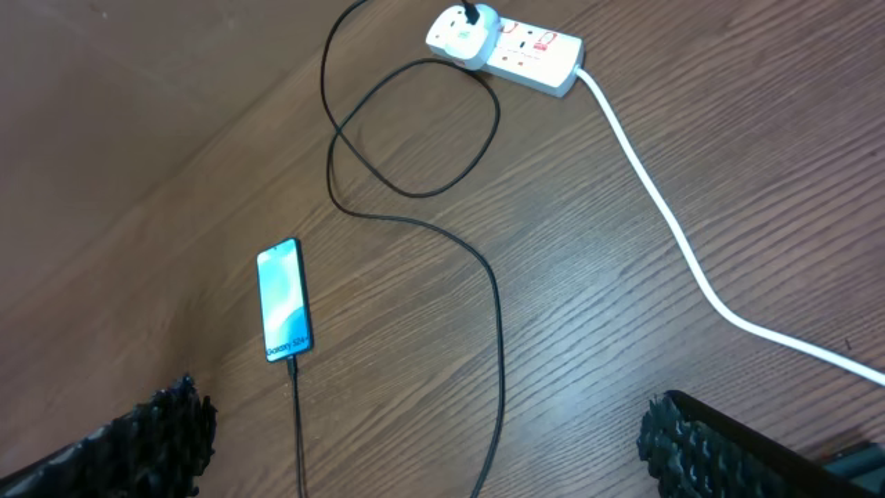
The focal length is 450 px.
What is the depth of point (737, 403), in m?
0.376
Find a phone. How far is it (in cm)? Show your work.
Location: (286, 334)
Endpoints: (278, 244), (289, 354)
Size in the image = sqrt((289 - 278)**2 + (354 - 244)**2) = 111 px
Actual size ~ 15.4 cm
Depth = focal length * actual size / size in the image = 450 * 15.4 / 111 = 62.4 cm
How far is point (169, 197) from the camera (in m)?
0.784
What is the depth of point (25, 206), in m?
0.746
